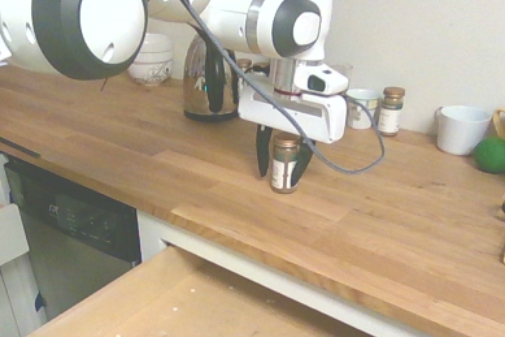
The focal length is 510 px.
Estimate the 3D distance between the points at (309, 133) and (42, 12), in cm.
54.7
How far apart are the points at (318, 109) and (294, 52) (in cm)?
11.8
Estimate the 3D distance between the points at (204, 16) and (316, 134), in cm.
25.9
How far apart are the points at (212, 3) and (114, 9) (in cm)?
39.6
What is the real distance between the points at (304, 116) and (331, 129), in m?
0.055
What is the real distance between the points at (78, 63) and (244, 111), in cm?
54.5
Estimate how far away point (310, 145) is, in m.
0.861
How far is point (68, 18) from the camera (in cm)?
38.3
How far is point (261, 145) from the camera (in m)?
0.926
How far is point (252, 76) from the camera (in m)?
0.901
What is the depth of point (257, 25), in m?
0.715
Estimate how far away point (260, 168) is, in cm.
94.5
